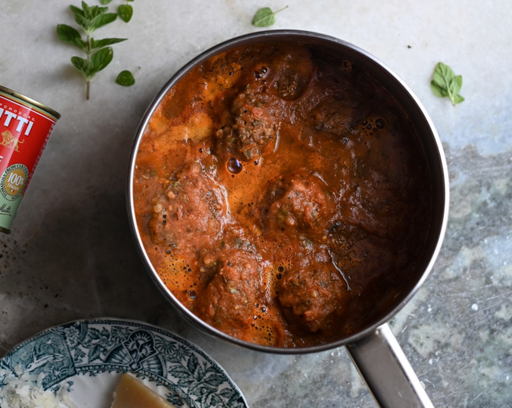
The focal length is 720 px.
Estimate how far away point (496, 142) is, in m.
0.611
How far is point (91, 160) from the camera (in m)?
0.582
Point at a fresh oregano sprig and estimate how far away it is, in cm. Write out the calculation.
Position in the image: (446, 83)
Endpoints: (435, 65), (458, 103)
Span in pixels = √((458 - 435)² + (103 - 65)²) = 44 px
Physical span ≈ 3.7 cm
Distance = focal length × physical span / span in pixels = 720 × 3.7 / 44 = 60.5 cm
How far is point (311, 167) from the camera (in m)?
0.542
